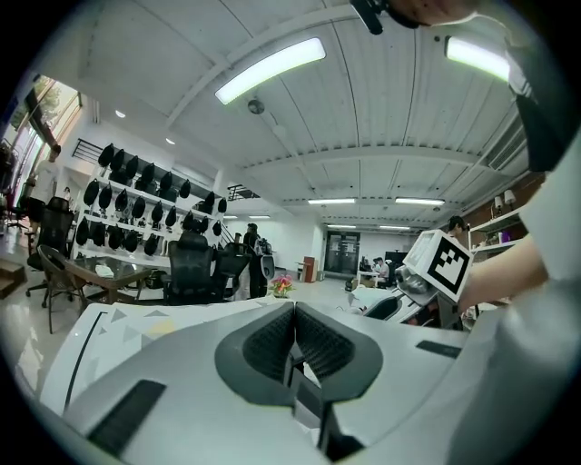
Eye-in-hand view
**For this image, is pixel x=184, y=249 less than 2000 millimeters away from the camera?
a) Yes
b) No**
a

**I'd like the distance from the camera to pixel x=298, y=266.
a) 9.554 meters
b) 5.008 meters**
b

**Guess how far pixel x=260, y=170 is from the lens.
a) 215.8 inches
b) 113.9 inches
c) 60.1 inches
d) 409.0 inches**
b

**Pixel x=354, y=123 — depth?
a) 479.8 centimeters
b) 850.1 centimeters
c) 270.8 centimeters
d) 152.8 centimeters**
d

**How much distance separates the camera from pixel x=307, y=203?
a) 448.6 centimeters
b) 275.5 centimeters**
a

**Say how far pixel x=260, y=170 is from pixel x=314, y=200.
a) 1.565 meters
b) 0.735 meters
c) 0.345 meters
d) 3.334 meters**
a

